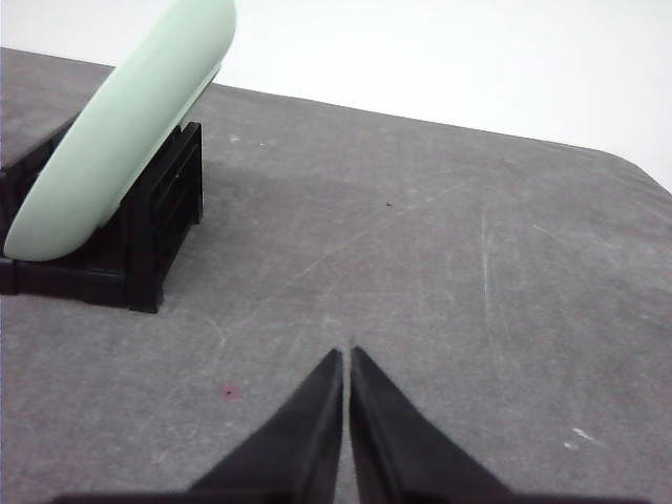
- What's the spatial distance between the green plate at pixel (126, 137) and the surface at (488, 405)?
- 9.1 inches
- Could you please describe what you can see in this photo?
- A pale green plate leans in a black rack at the left of a worn, dark grey surface. The dark tips of a gripper reach in from the bottom edge, and the rest of the surface is mostly empty. The background behind it is plain and pale.
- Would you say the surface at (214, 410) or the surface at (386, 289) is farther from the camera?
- the surface at (386, 289)
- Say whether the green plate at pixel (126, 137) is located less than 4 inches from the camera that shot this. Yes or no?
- no
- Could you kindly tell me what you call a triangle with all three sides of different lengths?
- A scalene triangle
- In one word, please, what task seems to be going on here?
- Racking
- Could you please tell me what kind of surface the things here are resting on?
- A scuffed grey tabletop
